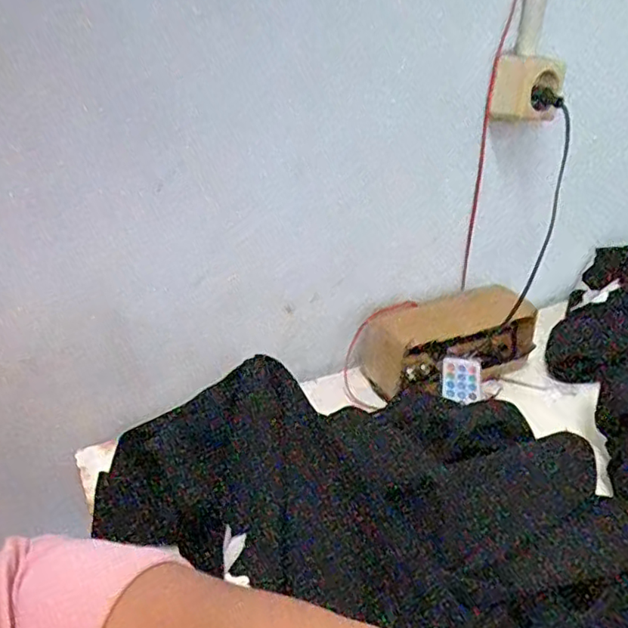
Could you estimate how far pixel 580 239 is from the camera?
2.495 ft

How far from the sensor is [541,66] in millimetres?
562

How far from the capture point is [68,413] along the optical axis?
535mm

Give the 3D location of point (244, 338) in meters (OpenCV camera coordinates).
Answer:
(-0.070, 0.025, 0.587)

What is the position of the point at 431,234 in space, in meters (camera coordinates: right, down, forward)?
(0.129, -0.087, 0.636)

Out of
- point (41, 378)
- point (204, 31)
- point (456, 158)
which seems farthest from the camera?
point (456, 158)

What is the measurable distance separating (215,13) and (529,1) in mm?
462

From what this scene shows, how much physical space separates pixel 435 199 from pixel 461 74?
125 mm

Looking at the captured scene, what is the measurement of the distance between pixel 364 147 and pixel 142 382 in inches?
11.91

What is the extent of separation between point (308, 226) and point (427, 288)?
0.695 feet

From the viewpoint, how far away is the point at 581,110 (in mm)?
688

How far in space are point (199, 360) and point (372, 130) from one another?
0.904 feet

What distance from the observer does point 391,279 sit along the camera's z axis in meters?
0.64

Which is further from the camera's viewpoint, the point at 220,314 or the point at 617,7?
the point at 617,7

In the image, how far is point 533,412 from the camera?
0.59 meters

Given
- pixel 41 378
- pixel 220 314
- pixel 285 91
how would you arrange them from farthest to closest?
pixel 220 314
pixel 41 378
pixel 285 91

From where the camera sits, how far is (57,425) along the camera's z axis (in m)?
0.54

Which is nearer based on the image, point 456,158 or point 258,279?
point 258,279

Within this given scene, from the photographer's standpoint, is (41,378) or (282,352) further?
(282,352)

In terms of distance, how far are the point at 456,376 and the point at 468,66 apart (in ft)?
0.98

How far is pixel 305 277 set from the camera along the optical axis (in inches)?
22.45

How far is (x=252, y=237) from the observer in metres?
0.48

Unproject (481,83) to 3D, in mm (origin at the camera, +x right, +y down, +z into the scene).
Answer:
(166, -229, 574)
